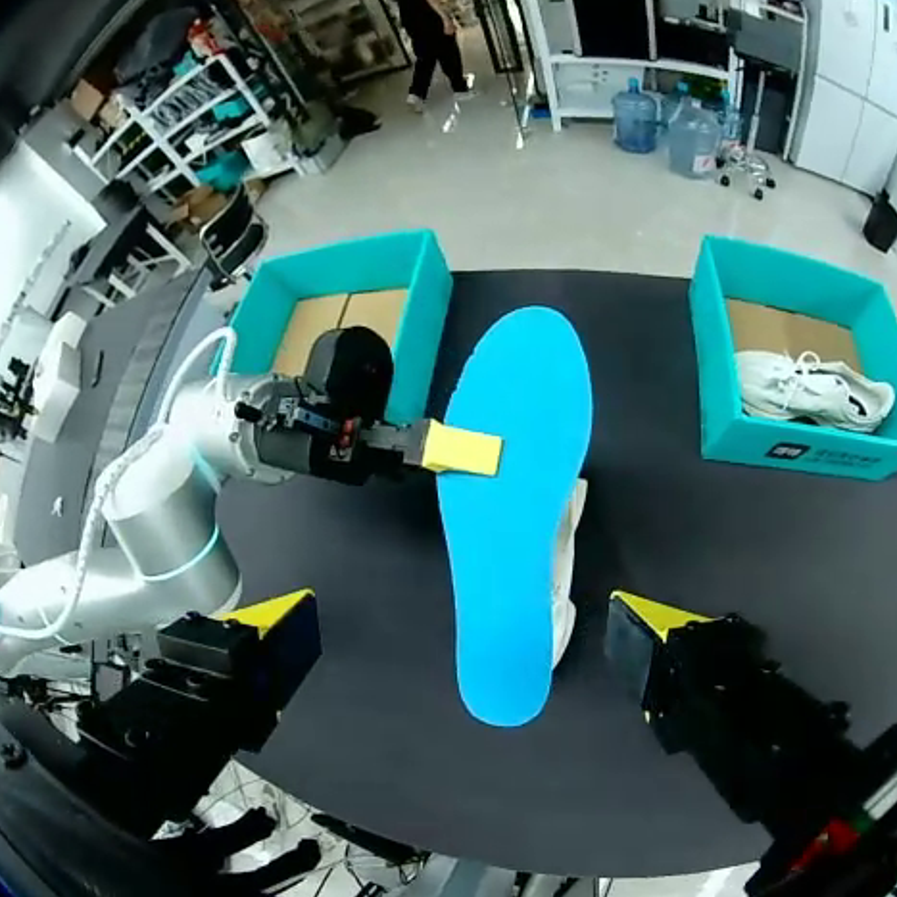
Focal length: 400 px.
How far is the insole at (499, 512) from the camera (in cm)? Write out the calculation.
Physical span ≈ 7.1 cm
Edge pixels: (438, 504), (562, 522)
Span in pixels = √((562 - 438)² + (522 - 504)²) = 125 px
Depth = focal length × physical span / span in pixels = 400 × 7.1 / 125 = 22.7 cm
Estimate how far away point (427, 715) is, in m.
0.470
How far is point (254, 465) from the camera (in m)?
0.291
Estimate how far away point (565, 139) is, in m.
1.943
